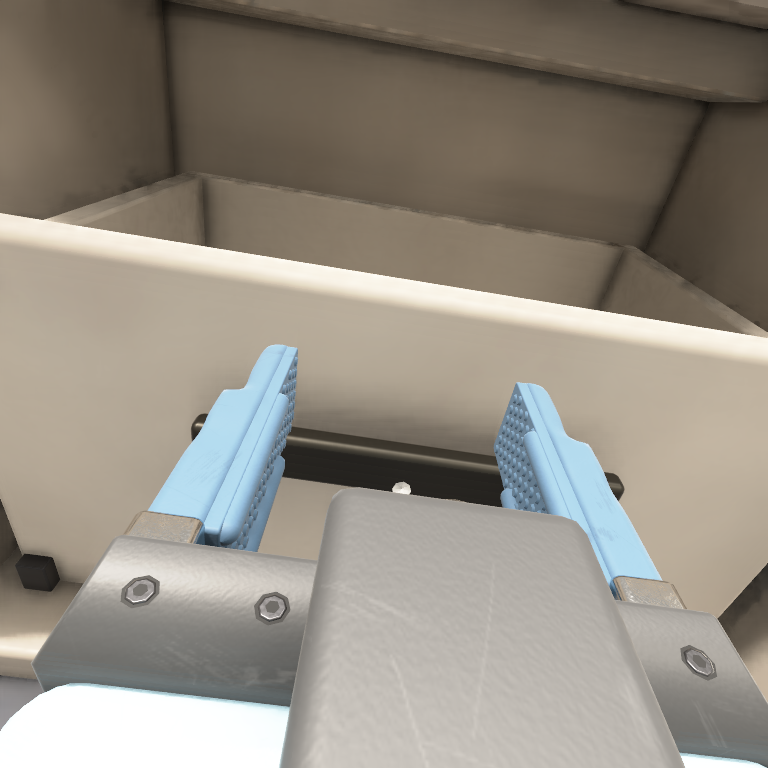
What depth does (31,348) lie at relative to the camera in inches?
14.23

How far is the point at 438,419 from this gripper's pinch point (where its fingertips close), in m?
0.227

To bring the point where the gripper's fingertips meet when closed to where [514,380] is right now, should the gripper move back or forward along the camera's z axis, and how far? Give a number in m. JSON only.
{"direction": "forward", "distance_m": 0.201}

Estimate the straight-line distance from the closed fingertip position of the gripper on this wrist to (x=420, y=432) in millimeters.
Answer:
234

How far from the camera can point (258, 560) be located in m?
0.070

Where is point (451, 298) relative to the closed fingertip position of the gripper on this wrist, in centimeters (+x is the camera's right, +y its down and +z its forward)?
(4.3, -6.7, 17.6)

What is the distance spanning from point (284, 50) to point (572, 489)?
803 mm

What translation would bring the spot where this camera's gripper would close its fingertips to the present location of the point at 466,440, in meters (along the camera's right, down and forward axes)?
(0.063, 0.042, 0.233)

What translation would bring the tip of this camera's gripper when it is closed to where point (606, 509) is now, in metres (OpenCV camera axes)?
(0.044, 0.023, -0.053)

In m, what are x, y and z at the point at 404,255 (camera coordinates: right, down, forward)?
(0.033, -0.207, 0.753)

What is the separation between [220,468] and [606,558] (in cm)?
8.0

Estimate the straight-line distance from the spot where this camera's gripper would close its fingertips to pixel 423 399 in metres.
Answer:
0.215

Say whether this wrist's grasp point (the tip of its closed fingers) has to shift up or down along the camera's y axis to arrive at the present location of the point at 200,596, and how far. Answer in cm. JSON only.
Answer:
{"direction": "down", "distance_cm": 2.4}

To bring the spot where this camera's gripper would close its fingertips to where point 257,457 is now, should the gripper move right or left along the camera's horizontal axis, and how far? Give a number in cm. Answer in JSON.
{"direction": "left", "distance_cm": 3.4}

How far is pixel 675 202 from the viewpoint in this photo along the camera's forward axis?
2.466 ft

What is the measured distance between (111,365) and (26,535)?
253 millimetres

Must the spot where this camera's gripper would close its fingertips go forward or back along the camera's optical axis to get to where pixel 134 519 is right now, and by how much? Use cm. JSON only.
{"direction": "back", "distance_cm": 7.6}

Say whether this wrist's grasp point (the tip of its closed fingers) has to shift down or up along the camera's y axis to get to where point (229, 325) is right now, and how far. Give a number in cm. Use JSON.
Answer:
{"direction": "up", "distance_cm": 4.8}

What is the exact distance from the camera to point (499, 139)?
741 millimetres

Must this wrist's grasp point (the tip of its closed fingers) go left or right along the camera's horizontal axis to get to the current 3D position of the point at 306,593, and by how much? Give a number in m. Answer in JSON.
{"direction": "left", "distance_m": 0.017}
